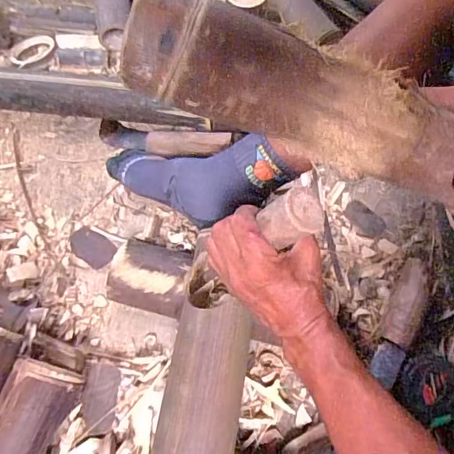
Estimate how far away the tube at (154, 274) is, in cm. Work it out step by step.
Endpoints: (107, 266), (186, 285)
Actual size: about 10.4 cm
Size in the image = sqrt((186 - 107)^2 + (285 - 266)^2) = 81 px
Focal length: about 430 px
Depth = focal length * actual size / size in the image = 430 * 10.4 / 81 = 55.2 cm
